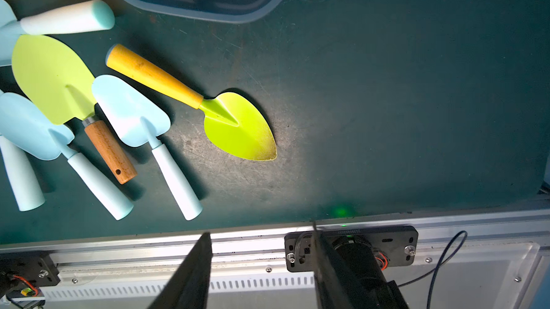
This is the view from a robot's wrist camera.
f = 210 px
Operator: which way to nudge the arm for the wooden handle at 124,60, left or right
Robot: left
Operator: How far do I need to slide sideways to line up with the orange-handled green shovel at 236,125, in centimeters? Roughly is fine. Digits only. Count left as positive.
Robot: 3
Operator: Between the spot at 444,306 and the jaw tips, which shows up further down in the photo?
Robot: the spot at 444,306
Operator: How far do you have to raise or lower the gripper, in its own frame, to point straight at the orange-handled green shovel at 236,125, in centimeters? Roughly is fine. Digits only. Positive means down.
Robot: 3
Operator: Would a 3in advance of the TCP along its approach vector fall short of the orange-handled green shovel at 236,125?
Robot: yes
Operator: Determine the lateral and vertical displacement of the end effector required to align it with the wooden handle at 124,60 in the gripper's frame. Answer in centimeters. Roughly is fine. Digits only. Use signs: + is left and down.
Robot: 14, -5
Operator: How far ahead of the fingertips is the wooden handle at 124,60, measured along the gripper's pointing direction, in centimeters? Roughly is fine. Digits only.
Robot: 16
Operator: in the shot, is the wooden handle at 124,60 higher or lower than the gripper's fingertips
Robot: higher
